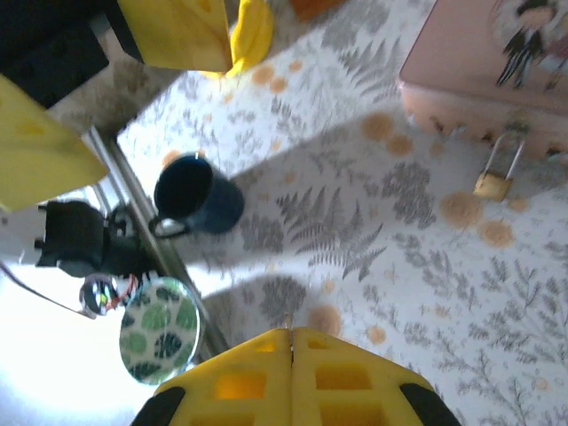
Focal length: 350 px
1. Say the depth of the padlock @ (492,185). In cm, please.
Roughly 35.1 centimetres.
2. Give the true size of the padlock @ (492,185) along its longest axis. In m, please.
Somewhere around 0.072 metres.
